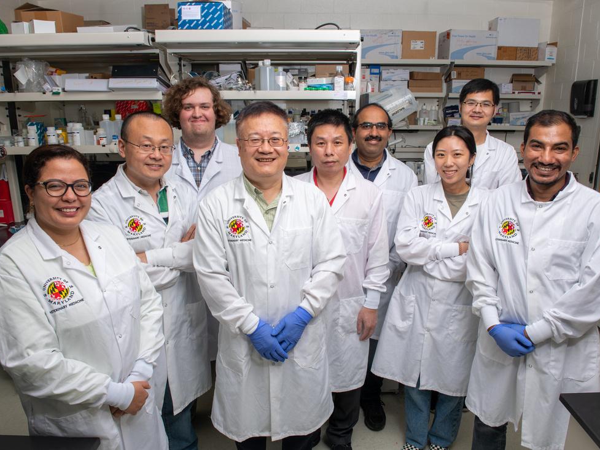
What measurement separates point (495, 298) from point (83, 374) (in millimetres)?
1348

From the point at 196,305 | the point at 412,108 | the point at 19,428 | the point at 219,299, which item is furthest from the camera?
the point at 412,108

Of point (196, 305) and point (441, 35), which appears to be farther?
point (441, 35)

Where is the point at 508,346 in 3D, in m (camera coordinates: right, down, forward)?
(0.72, 0.42, 1.48)

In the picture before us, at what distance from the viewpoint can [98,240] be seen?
135cm

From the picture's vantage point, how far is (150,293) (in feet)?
4.77

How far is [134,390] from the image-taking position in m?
1.31

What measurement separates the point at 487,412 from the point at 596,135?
3306 millimetres

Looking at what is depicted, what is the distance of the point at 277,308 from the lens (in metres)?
1.51

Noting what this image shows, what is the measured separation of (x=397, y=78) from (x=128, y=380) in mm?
3975

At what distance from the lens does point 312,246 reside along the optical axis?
1.59m

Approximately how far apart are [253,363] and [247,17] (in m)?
3.93

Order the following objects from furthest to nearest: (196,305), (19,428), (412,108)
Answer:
(412,108) > (19,428) > (196,305)

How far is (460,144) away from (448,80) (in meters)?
3.02

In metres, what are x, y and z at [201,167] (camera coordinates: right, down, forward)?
(-0.46, -0.27, 2.04)

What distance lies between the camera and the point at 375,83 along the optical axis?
14.5 feet

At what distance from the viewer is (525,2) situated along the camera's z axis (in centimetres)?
453

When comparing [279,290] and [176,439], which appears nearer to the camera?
[279,290]

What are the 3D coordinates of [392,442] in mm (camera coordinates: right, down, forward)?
(448, 1050, 2095)

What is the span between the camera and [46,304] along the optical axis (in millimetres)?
1177

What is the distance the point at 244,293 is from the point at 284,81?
1530mm

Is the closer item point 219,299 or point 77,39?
point 219,299

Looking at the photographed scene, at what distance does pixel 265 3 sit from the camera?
445cm
